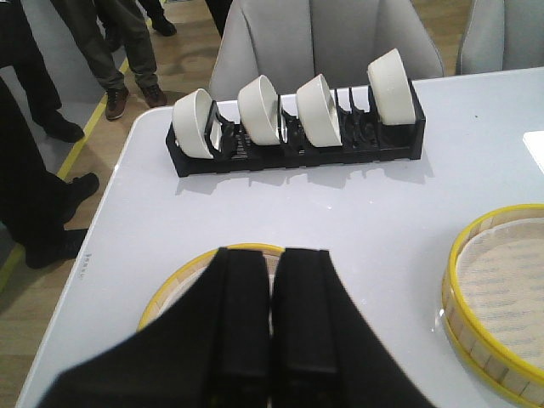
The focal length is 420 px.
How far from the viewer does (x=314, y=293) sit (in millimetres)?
93

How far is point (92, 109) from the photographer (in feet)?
8.108

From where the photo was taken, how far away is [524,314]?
0.436 m

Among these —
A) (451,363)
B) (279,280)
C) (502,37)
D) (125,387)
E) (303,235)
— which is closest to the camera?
(125,387)

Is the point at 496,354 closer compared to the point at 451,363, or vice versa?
the point at 496,354

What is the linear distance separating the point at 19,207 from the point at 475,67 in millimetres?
1471

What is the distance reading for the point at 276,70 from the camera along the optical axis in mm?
929

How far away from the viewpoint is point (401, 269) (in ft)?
1.737

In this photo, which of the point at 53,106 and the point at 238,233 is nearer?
the point at 238,233

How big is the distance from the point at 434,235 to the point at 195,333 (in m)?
0.536

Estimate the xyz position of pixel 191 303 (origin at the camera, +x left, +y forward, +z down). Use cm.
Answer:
(1.7, 8.5, 2.4)

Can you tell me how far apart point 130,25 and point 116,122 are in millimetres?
540

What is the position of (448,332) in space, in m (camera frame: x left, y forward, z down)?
(-0.190, 0.454, 0.160)

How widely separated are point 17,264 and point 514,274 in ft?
5.888

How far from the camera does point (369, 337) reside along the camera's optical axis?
0.081 metres

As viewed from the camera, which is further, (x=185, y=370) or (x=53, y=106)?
(x=53, y=106)

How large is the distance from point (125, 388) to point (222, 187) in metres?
0.622

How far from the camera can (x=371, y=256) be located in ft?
1.802

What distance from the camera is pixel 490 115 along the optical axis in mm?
717

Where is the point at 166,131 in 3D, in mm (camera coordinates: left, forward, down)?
(206, 808, -104)

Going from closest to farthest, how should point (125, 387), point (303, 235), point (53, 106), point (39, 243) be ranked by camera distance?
point (125, 387), point (303, 235), point (39, 243), point (53, 106)

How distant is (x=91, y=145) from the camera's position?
2.226m

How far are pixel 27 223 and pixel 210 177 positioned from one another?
3.726ft
